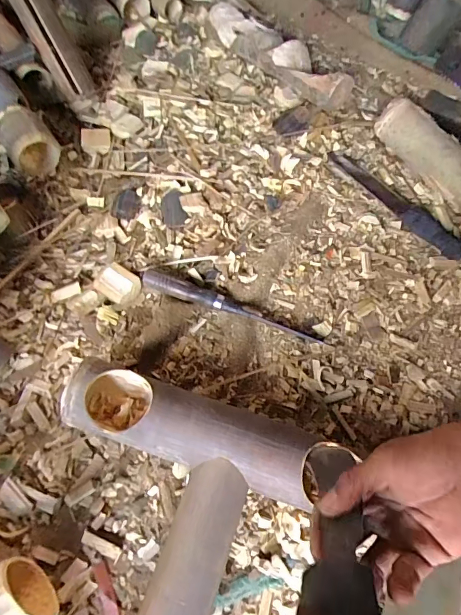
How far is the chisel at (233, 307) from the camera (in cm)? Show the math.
Edges: (140, 277), (322, 341)
Physical span ≈ 24.8 cm
Apparent span = √((322 - 140)² + (341 - 277)²) = 193 px
Focal length ≈ 400 px
Distance = focal length · physical span / apparent span = 400 · 24.8 / 193 = 51.4 cm
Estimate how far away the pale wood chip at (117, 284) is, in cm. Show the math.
Edges: (100, 271), (136, 297)
Physical span ≈ 5.9 cm
Apparent span = √((136 - 100)² + (297 - 271)²) = 44 px
Distance = focal length · physical span / apparent span = 400 · 5.9 / 44 = 53.6 cm
